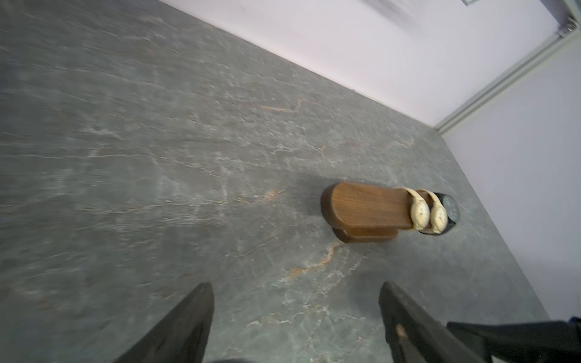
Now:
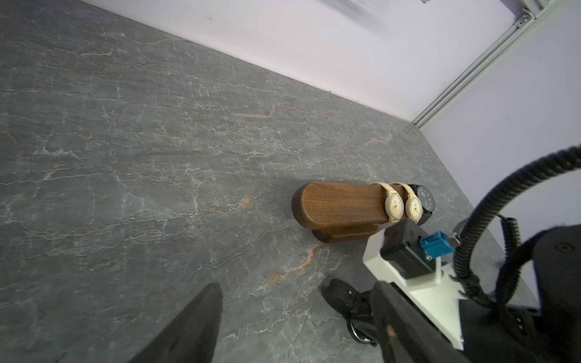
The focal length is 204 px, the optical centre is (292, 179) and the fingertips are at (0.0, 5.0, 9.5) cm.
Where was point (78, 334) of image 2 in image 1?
[120, 305]
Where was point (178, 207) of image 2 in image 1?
[208, 193]
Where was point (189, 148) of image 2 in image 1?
[219, 137]
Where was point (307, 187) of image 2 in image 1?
[337, 186]
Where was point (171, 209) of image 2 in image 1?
[202, 196]
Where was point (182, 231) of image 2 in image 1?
[212, 218]
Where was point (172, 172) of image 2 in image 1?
[203, 159]
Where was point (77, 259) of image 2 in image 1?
[119, 234]
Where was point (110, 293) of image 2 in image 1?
[148, 270]
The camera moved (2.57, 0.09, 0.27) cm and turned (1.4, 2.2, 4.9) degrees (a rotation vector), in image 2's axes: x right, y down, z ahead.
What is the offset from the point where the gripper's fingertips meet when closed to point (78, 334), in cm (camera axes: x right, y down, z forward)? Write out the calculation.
In image 1: (120, 305)
Lens distortion: small
With the camera's turn undone = (120, 305) rotated by (-1.4, -2.2, -4.9) degrees = (115, 332)
Shift in x = 115 − 78 = 37 px
Pixels from centre = 115 − 292 = -177 px
Depth = (focal length × move right − pixels from centre × move ahead) / shift = (204 × 2.57 − (-177) × 0.27) / 37 = (524.28 − (-47.79)) / 37 = 572.07 / 37 = 15.5 cm
Right of the camera ≈ -16.4 cm
Down from the camera ≈ 11.1 cm
From the fingertips = (right, down, depth) − fingertips = (-16.4, 11.1, 15.5) − (0.0, 5.0, 9.5) = (-16.4, 6.1, 6.0) cm
Between the fingers? no
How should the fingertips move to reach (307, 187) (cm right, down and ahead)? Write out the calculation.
In image 1: (337, 186)
Lens distortion: small
With the camera's turn undone = (337, 186) rotated by (-1.4, -2.2, -4.9) degrees = (330, 187)
Shift in x = 330 − 307 = 23 px
Pixels from centre = 330 − 292 = 38 px
Depth = (focal length × move right − pixels from centre × move ahead) / shift = (204 × 2.57 − 38 × 0.27) / 23 = (524.28 − 10.26) / 23 = 514.02 / 23 = 22.3 cm
Right of the camera = (x − centre x) × depth / focal length = (307 − 292) × 22.3 / 204 = 1.6 cm
Down from the camera = (y − centre y) × depth / focal length = (187 − 179) × 22.3 / 204 = 0.9 cm
From the fingertips = (right, down, depth) − fingertips = (1.6, 0.9, 22.3) − (0.0, 5.0, 9.5) = (1.6, -4.1, 12.8) cm
Between the fingers? no
